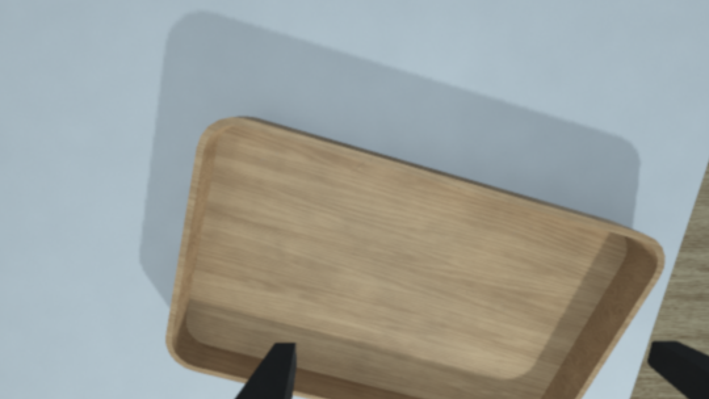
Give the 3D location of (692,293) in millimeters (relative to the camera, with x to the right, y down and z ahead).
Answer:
(1256, 350, 1295)

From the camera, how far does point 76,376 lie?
10.14 inches

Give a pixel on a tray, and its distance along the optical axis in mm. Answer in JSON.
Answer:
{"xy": [398, 284], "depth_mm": 243}

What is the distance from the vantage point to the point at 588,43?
20.7 cm

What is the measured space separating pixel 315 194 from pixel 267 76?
83 millimetres

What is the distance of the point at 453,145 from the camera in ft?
0.720

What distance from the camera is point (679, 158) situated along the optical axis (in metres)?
0.230

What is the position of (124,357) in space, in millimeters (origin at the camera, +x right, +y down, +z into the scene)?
(-195, 133, 255)

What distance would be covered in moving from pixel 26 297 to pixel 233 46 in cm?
25.8

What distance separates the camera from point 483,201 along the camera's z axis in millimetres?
228

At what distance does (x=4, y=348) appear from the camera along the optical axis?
0.811ft

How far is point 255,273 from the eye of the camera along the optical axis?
235 millimetres

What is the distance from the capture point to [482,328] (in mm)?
258
